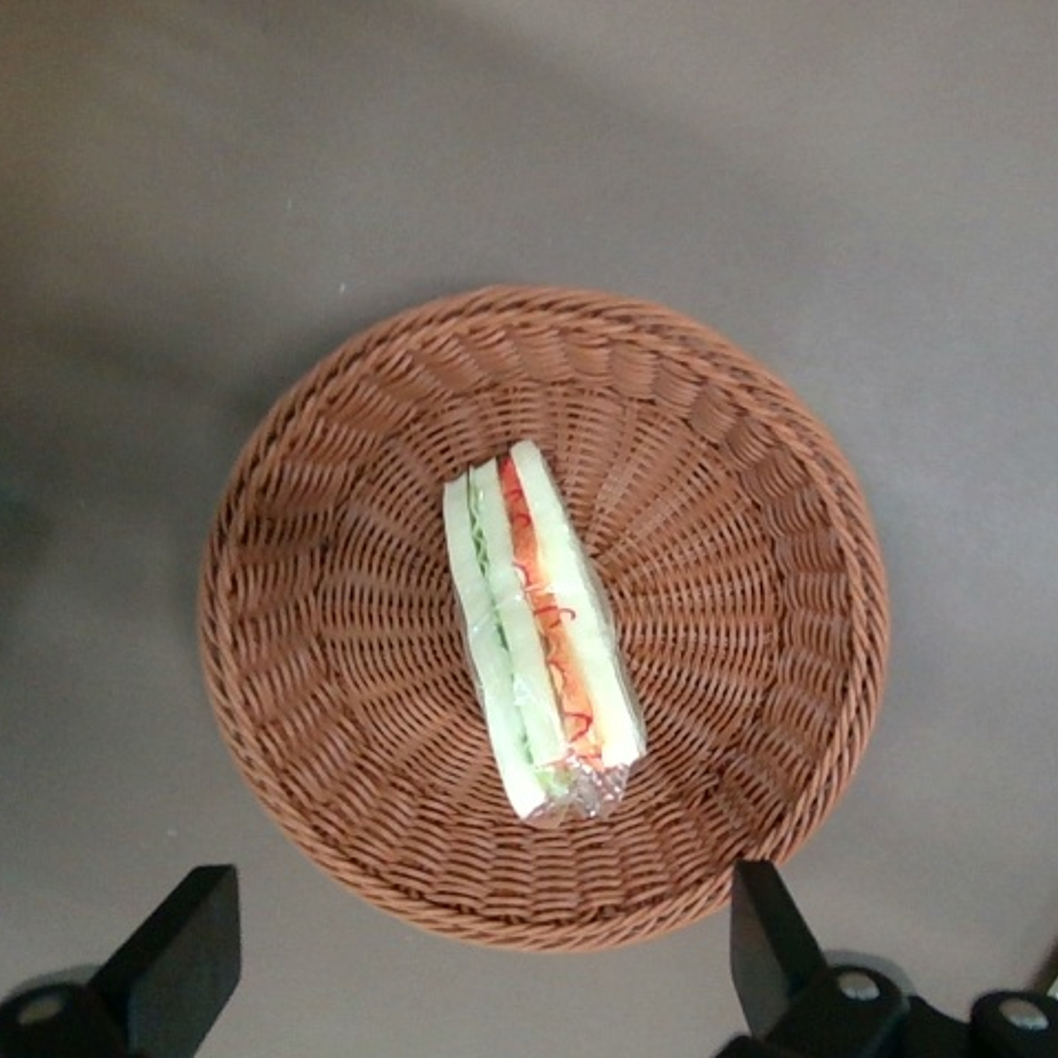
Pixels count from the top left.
Q: Does the basket have a width larger than 5 inches?
[A] No [B] Yes
A: B
Q: How far away from the viewer does the sandwich sit?
[A] 12 inches [B] 3 inches [C] 1 inch [D] 6 inches
A: A
Q: Could you work out the distance between the basket near (340,640) and the sandwich near (541,640)?
[A] 5 inches [B] 3 inches
A: A
Q: What's the camera depth reading for the basket?
[A] 16 inches [B] 33 inches [C] 8 inches
A: A
